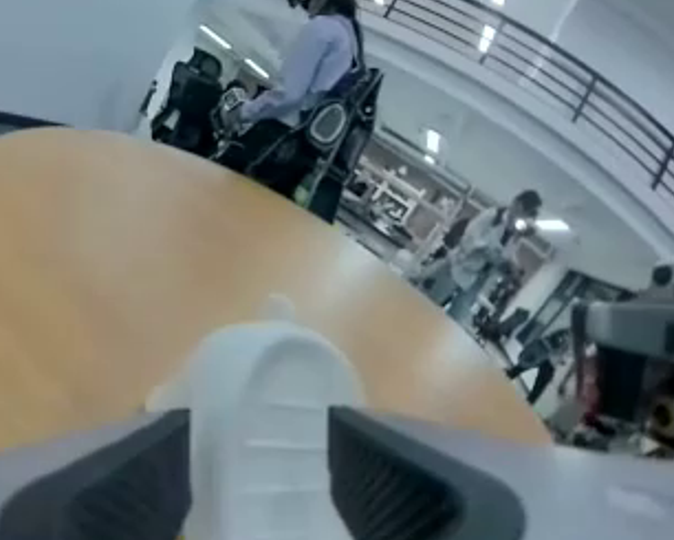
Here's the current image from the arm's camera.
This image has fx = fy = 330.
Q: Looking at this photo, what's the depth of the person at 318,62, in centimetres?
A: ~103.1 cm
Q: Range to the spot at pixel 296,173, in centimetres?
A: ~116.3 cm
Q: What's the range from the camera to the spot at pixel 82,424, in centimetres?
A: ~12.3 cm
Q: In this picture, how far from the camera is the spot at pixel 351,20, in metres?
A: ~1.108 m
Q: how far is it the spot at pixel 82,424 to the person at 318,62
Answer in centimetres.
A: ~120.2 cm
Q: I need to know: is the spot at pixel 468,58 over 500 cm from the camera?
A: No
